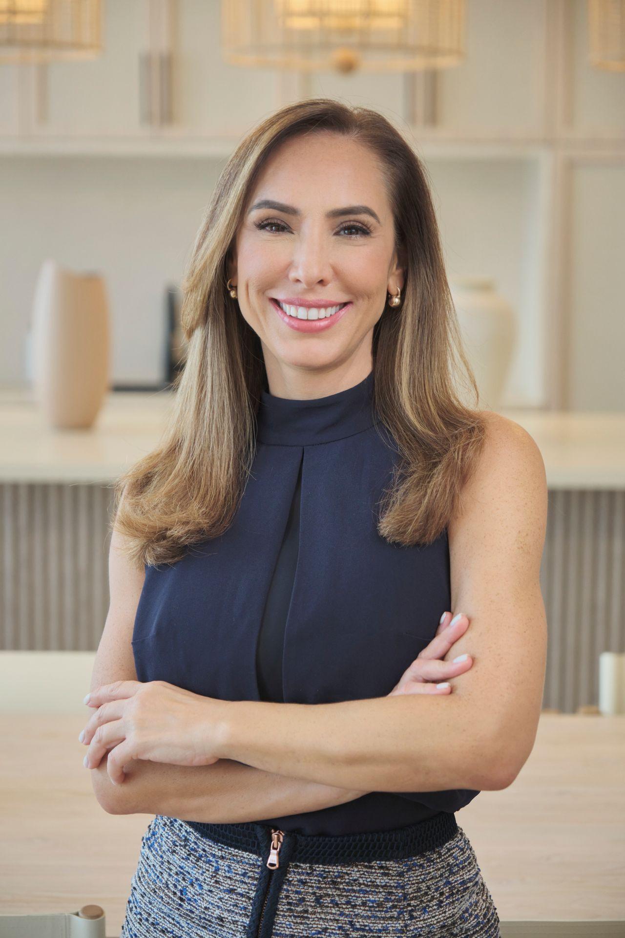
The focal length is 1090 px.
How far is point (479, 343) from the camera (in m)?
2.799
